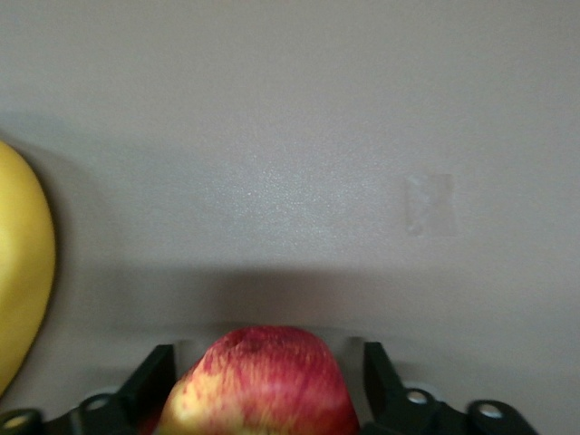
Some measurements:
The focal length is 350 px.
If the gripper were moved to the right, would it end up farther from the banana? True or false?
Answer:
True.
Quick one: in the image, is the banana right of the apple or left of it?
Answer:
left
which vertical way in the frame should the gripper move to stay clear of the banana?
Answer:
down
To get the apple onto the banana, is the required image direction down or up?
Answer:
up
